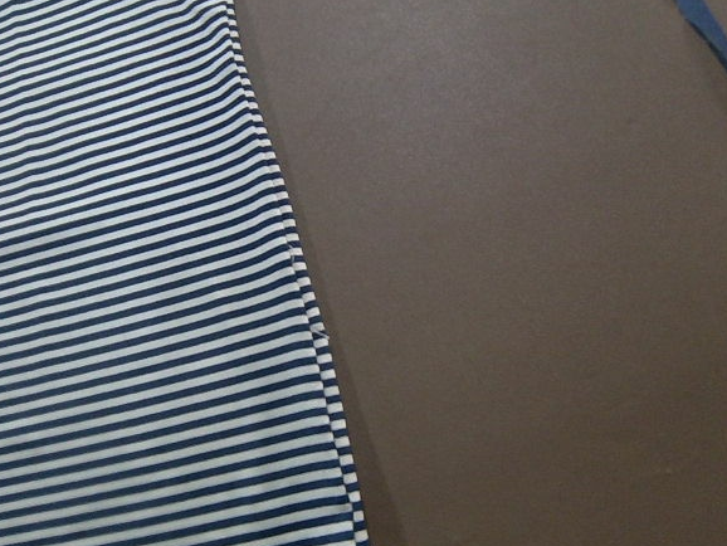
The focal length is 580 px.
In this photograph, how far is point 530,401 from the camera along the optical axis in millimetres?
208

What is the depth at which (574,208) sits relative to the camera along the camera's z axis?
22.1cm

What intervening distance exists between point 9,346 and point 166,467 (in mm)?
89

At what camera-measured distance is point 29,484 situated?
231mm

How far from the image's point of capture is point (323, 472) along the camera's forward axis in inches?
8.28

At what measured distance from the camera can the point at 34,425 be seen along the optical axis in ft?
0.775

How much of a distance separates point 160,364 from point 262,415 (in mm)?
48

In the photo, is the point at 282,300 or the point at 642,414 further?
the point at 282,300

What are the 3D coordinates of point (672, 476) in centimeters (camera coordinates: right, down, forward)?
(10.4, 6.8, 19.5)

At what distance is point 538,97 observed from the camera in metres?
0.233

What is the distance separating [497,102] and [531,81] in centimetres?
1.6

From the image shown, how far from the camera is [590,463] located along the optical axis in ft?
0.657

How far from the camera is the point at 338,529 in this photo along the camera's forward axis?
205 mm

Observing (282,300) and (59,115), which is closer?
(282,300)

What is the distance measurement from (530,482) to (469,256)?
0.276ft

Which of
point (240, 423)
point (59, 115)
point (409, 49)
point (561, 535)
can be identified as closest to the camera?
point (561, 535)

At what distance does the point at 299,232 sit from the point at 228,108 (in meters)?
0.066

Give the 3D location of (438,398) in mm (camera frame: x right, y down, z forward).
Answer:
(28, 46, 214)

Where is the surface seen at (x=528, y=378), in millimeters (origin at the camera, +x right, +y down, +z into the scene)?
(60, 38, 210)

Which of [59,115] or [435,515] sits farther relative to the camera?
[59,115]

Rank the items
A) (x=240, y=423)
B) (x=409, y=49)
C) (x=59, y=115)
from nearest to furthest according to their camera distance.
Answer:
(x=240, y=423) < (x=409, y=49) < (x=59, y=115)

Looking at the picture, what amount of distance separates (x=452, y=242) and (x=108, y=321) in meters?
0.144

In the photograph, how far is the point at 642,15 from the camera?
23.3 cm
